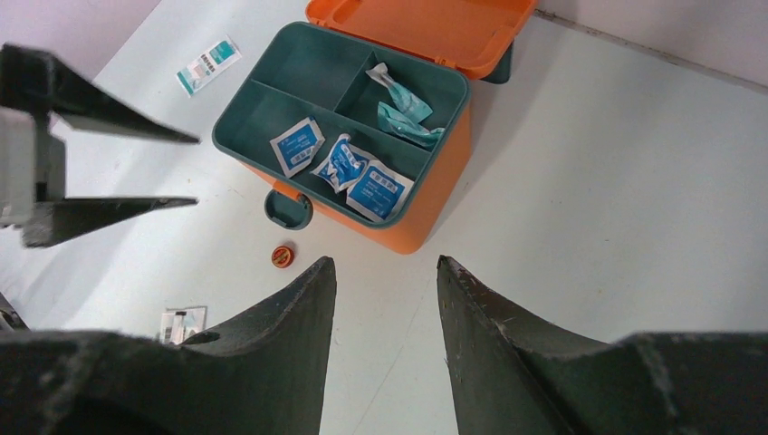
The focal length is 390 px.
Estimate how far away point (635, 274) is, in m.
0.37
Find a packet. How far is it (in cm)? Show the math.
Pixel: (297, 144)
Opposite edges: (278, 160), (321, 132)
Size in pixels = sqrt((321 - 278)^2 + (160 - 132)^2) = 51 px
True size ≈ 5.1 cm
Depth = focal length * true size / size in pixels = 390 * 5.1 / 51 = 39.0 cm
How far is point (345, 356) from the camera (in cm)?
41.3
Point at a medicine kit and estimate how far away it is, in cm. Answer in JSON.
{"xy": [312, 106], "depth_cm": 36.7}
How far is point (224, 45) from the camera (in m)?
0.59
